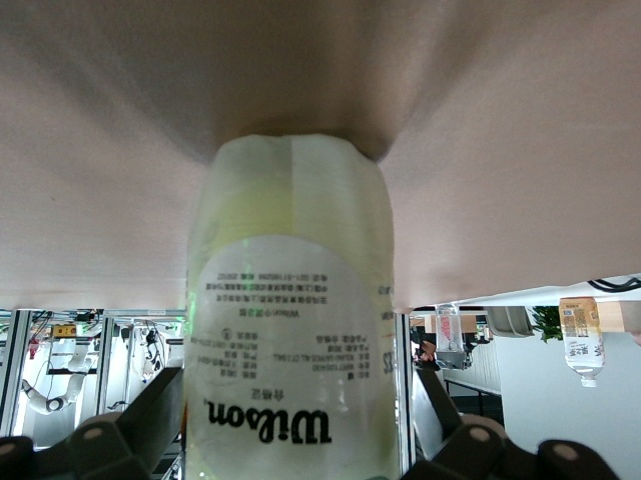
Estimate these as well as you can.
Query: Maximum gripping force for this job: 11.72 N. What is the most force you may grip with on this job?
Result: The maximum gripping force is 11.72 N.
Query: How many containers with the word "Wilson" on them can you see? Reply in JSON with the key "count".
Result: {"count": 1}
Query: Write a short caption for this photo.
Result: Upside-down view of a Wilson container between gripper fingers
Query: How far is the can seen at (291, 331) from where the picture was taken? (in cm) Answer in a sentence.
Result: The distance from the camera to the can seen at (291, 331) is 11 cm.
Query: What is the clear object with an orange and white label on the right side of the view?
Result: A plastic bottle
